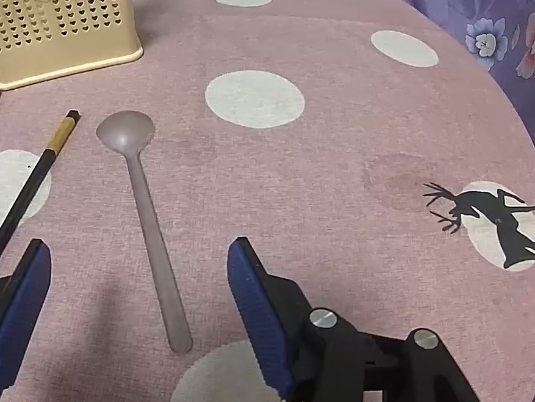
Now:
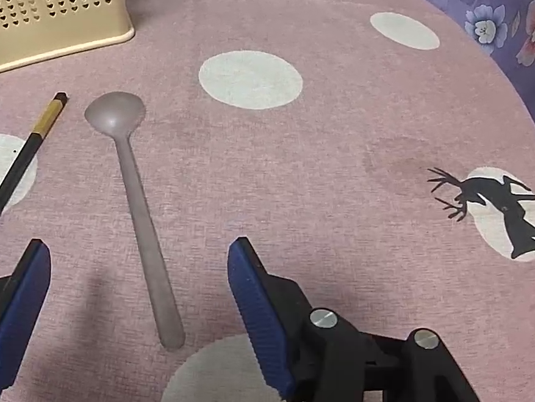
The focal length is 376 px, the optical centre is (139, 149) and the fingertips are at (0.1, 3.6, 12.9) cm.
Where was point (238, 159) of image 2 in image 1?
[242, 176]
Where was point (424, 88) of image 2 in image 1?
[421, 105]
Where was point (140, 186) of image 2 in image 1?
[149, 201]
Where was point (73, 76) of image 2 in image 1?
[84, 94]
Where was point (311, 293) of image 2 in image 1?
[310, 298]
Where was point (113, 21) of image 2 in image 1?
[122, 41]
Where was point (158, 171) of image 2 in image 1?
[167, 187]
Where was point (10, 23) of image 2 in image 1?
[23, 41]
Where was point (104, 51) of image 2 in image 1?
[113, 70]
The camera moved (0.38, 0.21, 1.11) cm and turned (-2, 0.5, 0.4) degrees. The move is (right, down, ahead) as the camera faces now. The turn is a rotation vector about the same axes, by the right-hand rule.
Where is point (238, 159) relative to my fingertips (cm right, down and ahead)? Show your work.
In image 1: (242, 176)
Lens distortion: small
With the camera's turn undone = (242, 176) rotated by (2, -0.5, -0.4) degrees = (238, 162)
Shift in y = 162 - 159 = 3 px, too small to triangulate
Depth by eye ≈ 19.5 cm
Right of the camera ≈ 5.3 cm
Down from the camera ≈ 0.5 cm
From the fingertips = (right, down, depth) - fingertips = (5.3, 0.5, 19.5) - (0.1, 3.6, 12.9) = (5.2, -3.1, 6.6) cm
Would closing now pinch that exact spot? no
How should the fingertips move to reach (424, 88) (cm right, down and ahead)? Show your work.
In image 1: (421, 105)
Lens distortion: too large to triangulate
Depth by eye ≈ 21.3 cm
Right of the camera ≈ 20.8 cm
Down from the camera ≈ -4.5 cm
From the fingertips = (right, down, depth) - fingertips = (20.8, -4.5, 21.3) - (0.1, 3.6, 12.9) = (20.7, -8.1, 8.4) cm
Would closing now pinch that exact spot? no
